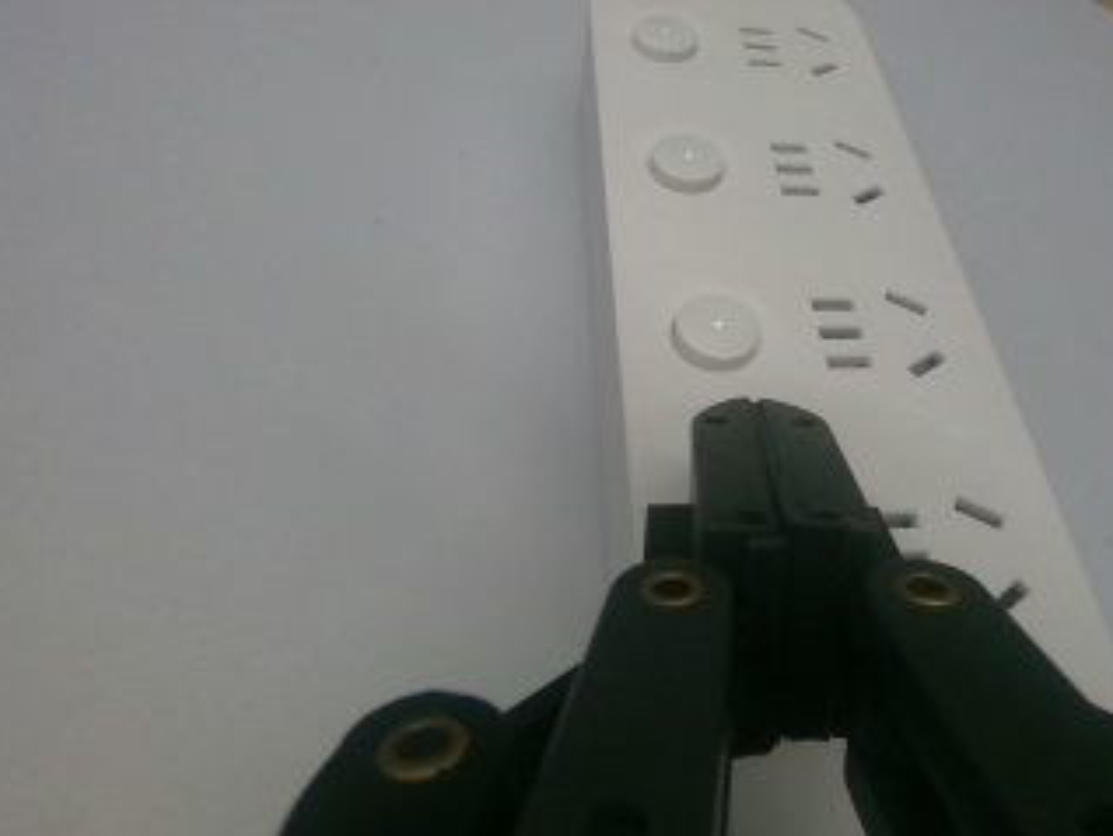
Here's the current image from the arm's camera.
1. At a 1 inch opening, is the round button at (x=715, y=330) narrow enough for the gripper fingers?
Yes
2. Along the camera's axes, how far is it from the power strip at (x=785, y=292) to the round button at (x=715, y=330) in each of left/right, up/down and forward/back?
Left 0.6 inches; down 0.4 inches; back 0.8 inches
